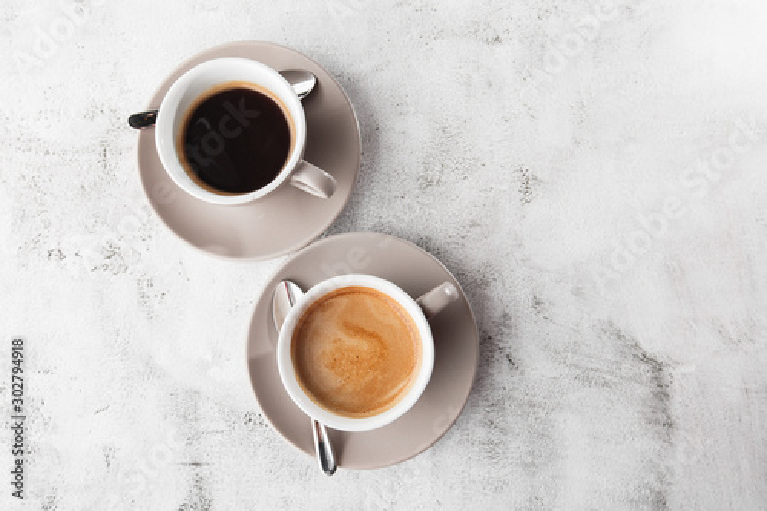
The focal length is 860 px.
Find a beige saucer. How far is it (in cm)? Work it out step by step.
Location: (444, 332)
Opposite edges: (330, 237), (407, 458)
Size in the image = √((407 - 330)² + (458 - 237)²) = 234 px
Actual size ≈ 14.9 cm
Depth = focal length · actual size / size in the image = 860 · 14.9 / 234 = 54.8 cm
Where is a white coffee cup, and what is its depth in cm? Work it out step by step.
Location: (221, 77)
Opposite edges: (166, 94), (335, 180)
Size in the image = √((335 - 166)² + (180 - 94)²) = 190 px
Actual size ≈ 11.5 cm
Depth = focal length · actual size / size in the image = 860 · 11.5 / 190 = 52.1 cm
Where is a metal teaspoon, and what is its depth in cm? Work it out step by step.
Location: (318, 428)
Opposite edges: (279, 283), (330, 474)
Size in the image = √((330 - 279)² + (474 - 283)²) = 198 px
Actual size ≈ 12.6 cm
Depth = focal length · actual size / size in the image = 860 · 12.6 / 198 = 54.7 cm
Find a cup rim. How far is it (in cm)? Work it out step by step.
Location: (327, 413)
Opposite edges: (296, 404), (414, 300)
Size in the image = √((414 - 296)² + (404 - 300)²) = 157 px
Actual size ≈ 9.5 cm
Depth = focal length · actual size / size in the image = 860 · 9.5 / 157 = 52.0 cm
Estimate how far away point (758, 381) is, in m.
0.585
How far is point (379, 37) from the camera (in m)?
0.594
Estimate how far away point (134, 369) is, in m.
0.597
